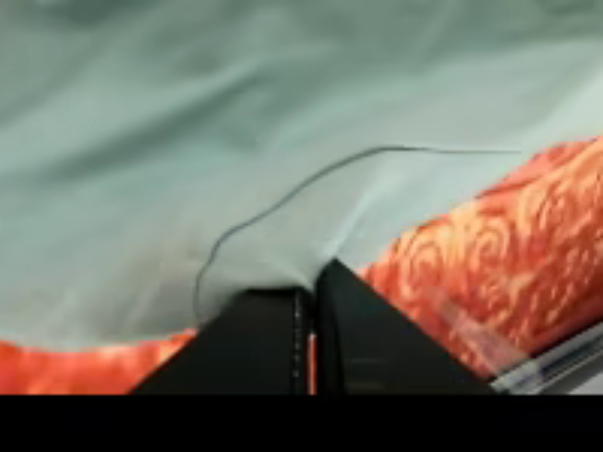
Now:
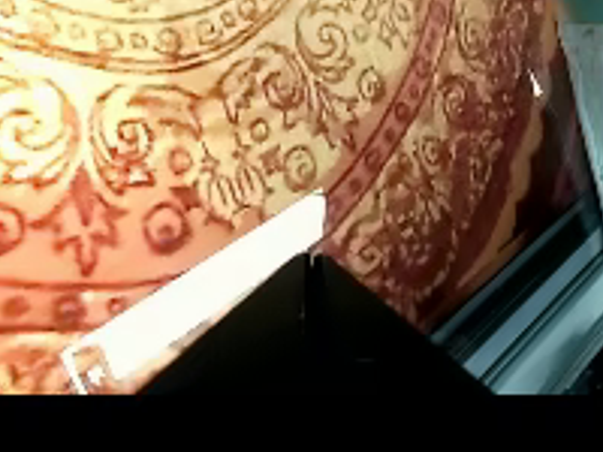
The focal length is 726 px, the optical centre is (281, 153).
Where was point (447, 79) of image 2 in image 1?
out of view
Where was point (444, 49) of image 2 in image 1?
out of view
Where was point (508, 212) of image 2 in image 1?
out of view
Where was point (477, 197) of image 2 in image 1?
out of view
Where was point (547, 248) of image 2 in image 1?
out of view
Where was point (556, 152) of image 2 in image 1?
out of view
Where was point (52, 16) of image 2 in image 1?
out of view
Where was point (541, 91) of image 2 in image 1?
out of view
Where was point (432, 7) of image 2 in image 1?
out of view
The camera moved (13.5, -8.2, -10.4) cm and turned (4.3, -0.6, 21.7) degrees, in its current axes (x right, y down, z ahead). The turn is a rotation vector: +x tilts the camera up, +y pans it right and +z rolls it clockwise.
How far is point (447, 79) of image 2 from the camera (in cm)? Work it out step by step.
In image 1: out of view, so can't triangulate
Depth by eye: about 65.7 cm
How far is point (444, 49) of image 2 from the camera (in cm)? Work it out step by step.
In image 1: out of view, so can't triangulate
Depth by eye: about 65.9 cm
